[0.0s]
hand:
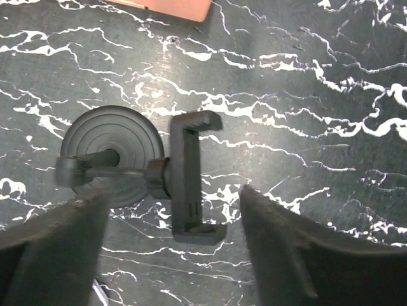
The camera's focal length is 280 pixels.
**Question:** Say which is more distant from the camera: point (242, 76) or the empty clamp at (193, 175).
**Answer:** point (242, 76)

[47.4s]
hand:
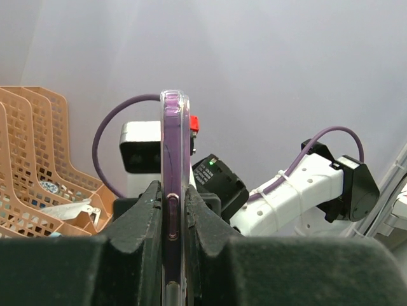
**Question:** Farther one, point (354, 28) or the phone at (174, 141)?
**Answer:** point (354, 28)

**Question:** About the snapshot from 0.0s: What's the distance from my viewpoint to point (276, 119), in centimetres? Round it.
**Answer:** 33

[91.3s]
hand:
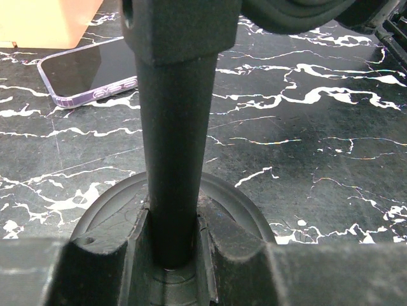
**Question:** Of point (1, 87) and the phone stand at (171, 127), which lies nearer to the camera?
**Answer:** phone stand at (171, 127)

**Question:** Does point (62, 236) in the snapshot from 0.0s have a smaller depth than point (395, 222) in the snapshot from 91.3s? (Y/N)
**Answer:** Y

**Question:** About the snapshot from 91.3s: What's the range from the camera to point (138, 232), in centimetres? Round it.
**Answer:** 8

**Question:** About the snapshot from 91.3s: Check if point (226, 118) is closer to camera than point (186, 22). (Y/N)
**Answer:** N

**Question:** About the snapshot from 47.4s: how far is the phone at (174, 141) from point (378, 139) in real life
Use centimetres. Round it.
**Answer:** 78

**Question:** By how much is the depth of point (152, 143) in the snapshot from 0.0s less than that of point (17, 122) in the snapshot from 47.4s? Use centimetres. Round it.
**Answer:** 26

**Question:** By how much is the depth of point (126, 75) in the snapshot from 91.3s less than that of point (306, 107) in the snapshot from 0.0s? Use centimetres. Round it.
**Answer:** 9

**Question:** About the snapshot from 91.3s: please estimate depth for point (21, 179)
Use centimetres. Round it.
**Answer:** 17

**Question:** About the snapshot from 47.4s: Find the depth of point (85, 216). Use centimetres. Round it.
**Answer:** 58

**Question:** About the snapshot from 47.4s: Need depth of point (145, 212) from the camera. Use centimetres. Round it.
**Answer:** 10

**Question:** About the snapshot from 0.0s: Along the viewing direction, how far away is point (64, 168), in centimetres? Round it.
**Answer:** 15

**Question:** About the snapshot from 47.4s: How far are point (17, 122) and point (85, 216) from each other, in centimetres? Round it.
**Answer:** 25

